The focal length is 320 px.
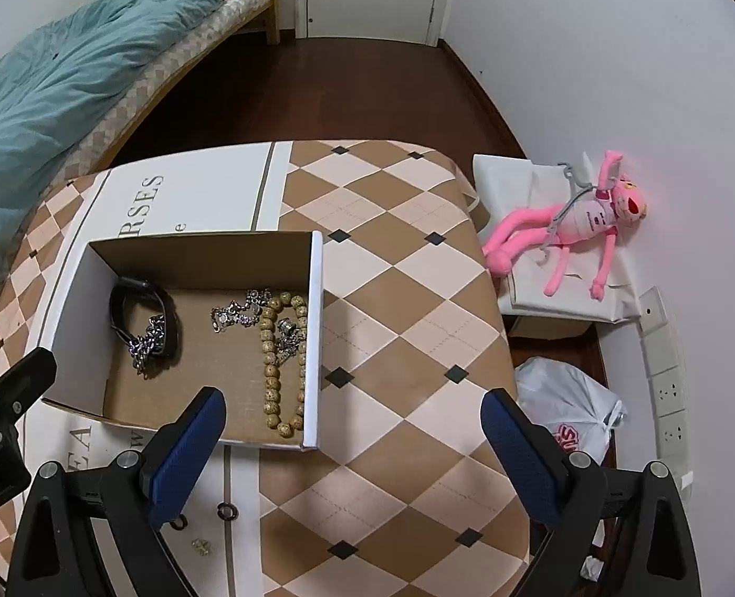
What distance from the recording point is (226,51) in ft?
4.687

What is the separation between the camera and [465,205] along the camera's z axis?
30.5 centimetres

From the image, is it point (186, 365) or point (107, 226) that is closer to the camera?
point (186, 365)

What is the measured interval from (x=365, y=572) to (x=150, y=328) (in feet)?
0.748

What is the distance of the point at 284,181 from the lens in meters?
0.293

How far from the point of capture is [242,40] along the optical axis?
1481mm

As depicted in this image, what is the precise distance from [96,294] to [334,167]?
248 millimetres

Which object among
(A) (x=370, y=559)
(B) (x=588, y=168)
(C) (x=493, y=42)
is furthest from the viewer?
(C) (x=493, y=42)

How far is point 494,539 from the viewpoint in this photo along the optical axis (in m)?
0.163

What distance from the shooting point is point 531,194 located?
2.220ft

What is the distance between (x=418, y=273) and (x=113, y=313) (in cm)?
24.6

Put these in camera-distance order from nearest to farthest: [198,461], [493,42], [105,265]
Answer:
[198,461], [105,265], [493,42]

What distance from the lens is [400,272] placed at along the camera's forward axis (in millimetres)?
256

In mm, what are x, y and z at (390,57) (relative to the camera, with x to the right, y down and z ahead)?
(146, -1349, 1448)

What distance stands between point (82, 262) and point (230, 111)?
1.227m

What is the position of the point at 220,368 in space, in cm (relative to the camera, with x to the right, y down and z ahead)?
(-10.2, 4.8, 20.5)

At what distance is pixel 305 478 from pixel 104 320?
189mm

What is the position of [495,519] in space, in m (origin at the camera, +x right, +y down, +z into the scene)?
(0.090, 0.150, 0.170)

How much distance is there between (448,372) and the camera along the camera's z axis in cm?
22.1

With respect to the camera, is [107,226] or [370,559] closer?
[370,559]

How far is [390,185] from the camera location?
30.2 centimetres

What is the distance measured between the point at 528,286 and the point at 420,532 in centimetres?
50.1

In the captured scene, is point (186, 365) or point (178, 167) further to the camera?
point (178, 167)
